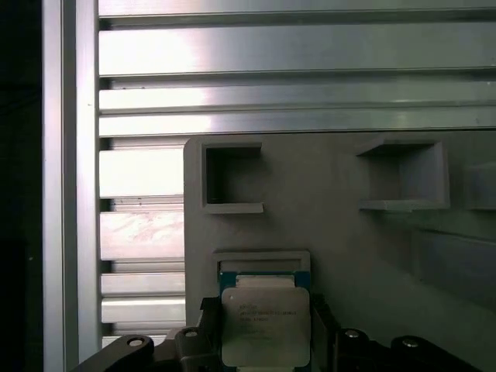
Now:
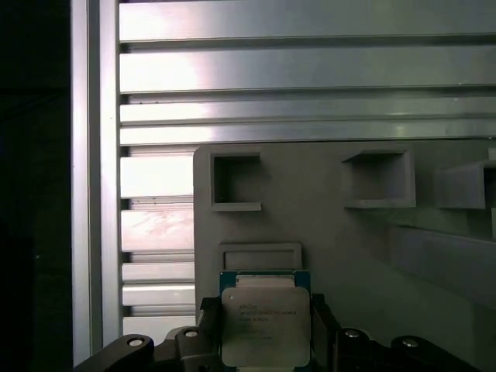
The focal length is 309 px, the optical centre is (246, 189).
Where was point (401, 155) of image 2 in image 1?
[430, 147]
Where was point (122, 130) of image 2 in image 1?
[101, 119]
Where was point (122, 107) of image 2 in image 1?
[101, 92]
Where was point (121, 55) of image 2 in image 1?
[100, 32]
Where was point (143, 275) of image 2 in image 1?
[126, 287]
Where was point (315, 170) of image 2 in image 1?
[325, 165]
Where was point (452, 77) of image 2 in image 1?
[483, 58]
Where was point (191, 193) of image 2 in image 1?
[181, 192]
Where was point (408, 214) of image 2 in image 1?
[433, 216]
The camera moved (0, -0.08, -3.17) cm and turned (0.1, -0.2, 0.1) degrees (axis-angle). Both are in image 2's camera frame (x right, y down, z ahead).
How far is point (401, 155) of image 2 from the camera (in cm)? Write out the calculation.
In image 1: (430, 147)
Lens distortion: small
With the camera's turn undone = (430, 147) rotated by (-0.1, 0.2, -0.1) degrees = (431, 147)
Disparity in x = 431 - 401 = 30 px
Pixels from centre = 431 - 246 = 185 px
Depth = (focal length × move right - pixels from centre × move ahead) / disparity = (309 × 0 - 185 × (-3.17)) / 30 = (0 - (-586.45)) / 30 = 586.45 / 30 = 19.5 cm
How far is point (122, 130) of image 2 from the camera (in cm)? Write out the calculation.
In image 1: (101, 119)
Lens distortion: small
With the camera's turn undone = (101, 119) rotated by (-0.1, 0.2, -0.1) degrees = (102, 120)
Disparity in x = 102 - 122 = -20 px
Pixels from centre = 102 - 246 = -144 px
Depth = (focal length × move right - pixels from centre × move ahead) / disparity = (309 × 0 - (-144) × (-3.17)) / (-20) = (0 - 456.48) / (-20) = -456.48 / (-20) = 22.8 cm
